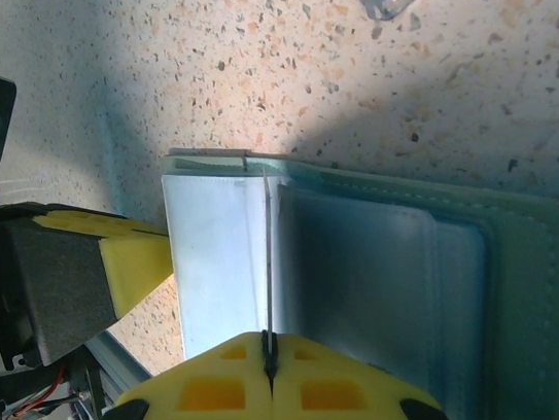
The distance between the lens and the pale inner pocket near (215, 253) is 154 millimeters.
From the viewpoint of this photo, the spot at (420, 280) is 98 millimeters away.
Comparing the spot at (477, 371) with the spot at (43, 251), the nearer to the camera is the spot at (477, 371).
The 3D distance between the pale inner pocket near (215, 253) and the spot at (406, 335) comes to 77 millimeters.
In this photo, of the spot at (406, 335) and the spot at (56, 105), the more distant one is the spot at (56, 105).
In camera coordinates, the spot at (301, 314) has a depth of 130 millimeters.
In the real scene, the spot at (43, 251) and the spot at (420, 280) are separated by 139 millimeters, point to point.
